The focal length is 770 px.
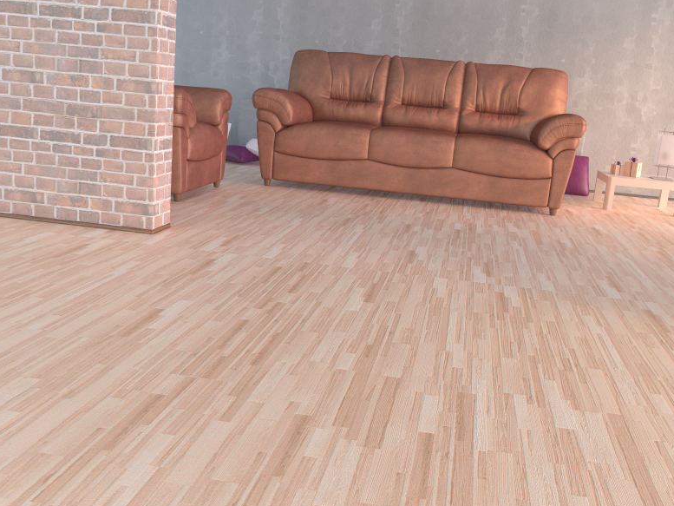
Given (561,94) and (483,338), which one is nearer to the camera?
(483,338)

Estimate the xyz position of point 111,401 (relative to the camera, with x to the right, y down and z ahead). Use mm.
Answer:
(-485, 319, 1665)

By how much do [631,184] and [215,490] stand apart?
4777mm

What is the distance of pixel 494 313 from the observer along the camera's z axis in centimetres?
258

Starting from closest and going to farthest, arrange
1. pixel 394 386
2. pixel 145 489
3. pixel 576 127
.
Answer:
pixel 145 489 → pixel 394 386 → pixel 576 127

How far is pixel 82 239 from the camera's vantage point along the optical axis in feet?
10.5

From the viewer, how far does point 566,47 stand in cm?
638

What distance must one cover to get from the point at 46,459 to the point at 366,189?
427 centimetres

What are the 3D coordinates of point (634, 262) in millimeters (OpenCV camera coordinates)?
(1424, 46, 3646)

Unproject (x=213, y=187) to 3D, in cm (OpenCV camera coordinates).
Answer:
(-80, -43, 502)

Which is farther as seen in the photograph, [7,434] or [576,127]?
[576,127]

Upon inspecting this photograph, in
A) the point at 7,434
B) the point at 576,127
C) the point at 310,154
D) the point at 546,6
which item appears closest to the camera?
the point at 7,434

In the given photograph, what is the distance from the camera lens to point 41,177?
136 inches

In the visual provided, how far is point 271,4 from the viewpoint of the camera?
6738mm

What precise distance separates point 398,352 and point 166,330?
2.12 ft

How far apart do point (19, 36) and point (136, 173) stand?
2.50ft

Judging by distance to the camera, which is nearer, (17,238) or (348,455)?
(348,455)

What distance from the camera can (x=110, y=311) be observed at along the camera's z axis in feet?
7.49

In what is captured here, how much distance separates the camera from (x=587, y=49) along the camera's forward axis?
6.35m

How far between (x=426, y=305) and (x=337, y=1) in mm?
4669

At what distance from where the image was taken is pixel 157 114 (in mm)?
3324

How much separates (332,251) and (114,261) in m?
0.94

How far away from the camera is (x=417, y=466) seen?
4.84ft
